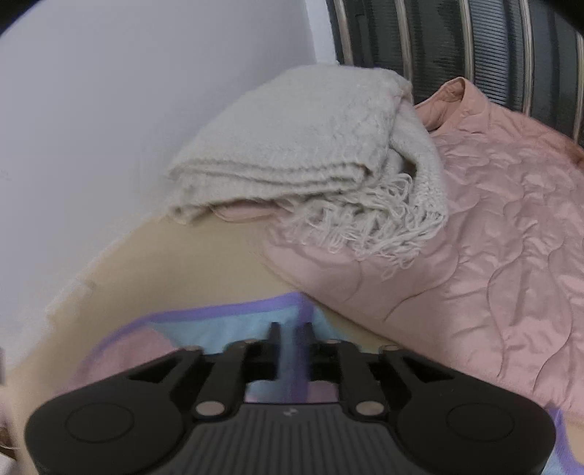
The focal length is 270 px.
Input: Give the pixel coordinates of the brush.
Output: I don't see a brush.
Input: Is pixel (398, 95) more remote from the camera than pixel (185, 61)? Write 1 for yes and 0 for no.
Output: 0
Input: Point to the folded cream fringed throw.
Output: (292, 146)
